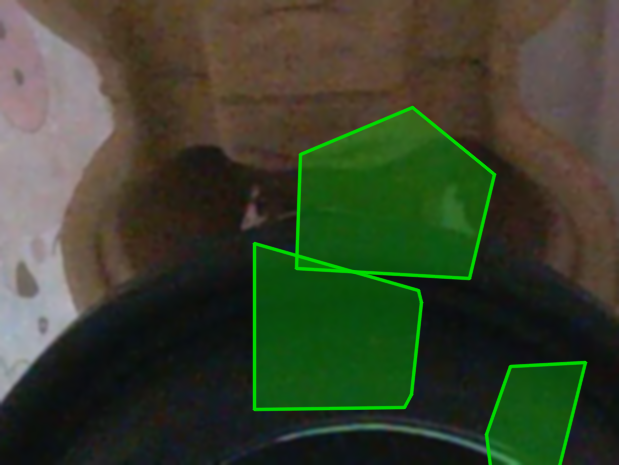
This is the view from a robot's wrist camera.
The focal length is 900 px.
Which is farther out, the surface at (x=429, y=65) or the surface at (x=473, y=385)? the surface at (x=429, y=65)
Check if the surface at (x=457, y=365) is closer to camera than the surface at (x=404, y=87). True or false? true
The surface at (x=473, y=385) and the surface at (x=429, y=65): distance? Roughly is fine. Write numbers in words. fifty-two millimetres
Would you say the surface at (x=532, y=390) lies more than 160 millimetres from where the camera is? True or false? false
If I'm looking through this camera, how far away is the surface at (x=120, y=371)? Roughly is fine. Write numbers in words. eighty-three millimetres
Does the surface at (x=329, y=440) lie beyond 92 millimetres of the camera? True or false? false
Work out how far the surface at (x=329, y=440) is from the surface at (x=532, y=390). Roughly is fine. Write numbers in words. eighteen millimetres
